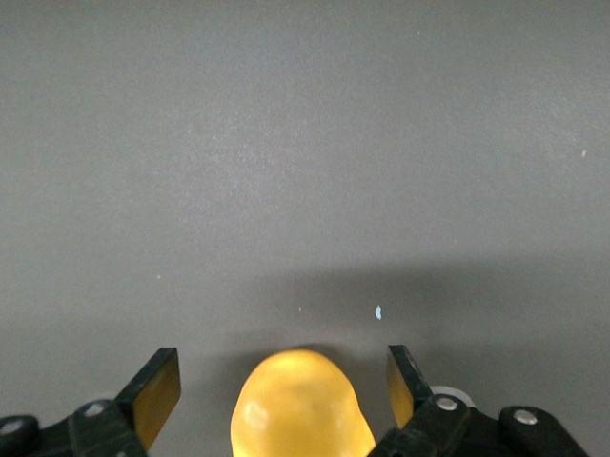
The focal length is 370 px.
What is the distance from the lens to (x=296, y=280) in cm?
21.0

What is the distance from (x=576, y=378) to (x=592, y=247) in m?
0.074

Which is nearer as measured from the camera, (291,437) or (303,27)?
(291,437)

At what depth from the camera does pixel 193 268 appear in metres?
0.212

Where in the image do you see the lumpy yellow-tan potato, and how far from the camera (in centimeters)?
(303, 407), 16.7 centimeters

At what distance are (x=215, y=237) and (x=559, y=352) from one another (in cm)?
20.3

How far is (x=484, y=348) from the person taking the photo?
0.675 ft

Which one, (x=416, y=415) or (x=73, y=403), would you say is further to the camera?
(x=73, y=403)

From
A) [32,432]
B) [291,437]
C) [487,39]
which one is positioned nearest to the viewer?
[32,432]

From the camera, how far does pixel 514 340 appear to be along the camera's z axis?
20.5cm

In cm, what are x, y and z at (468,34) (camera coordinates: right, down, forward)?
(8.9, -11.0, 20.3)

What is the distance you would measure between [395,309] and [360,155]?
0.089m

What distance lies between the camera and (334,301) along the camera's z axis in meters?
0.209

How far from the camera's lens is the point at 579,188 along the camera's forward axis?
202 millimetres

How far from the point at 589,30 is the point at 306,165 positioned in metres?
0.170

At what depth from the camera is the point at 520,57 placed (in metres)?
0.202

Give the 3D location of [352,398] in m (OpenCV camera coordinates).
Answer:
(0.022, 0.082, 0.181)

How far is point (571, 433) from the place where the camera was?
205 mm
